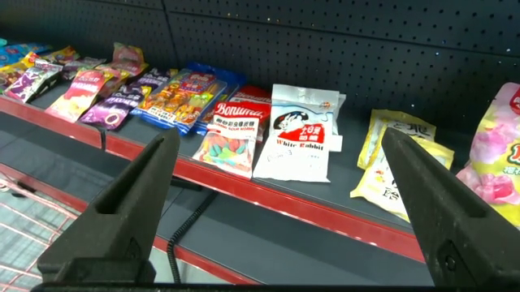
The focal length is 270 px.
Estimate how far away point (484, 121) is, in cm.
37.9
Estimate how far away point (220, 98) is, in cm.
64.3
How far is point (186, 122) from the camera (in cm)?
57.1
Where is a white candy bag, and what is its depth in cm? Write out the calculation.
Pixel: (293, 161)
Edge pixels: (270, 131), (330, 138)
Size in pixels = sqrt((330 - 270)^2 + (138 - 131)^2) = 60 px
Physical size ≈ 11.6 cm
Depth = focal length * physical size / size in pixels = 270 * 11.6 / 60 = 52.2 cm
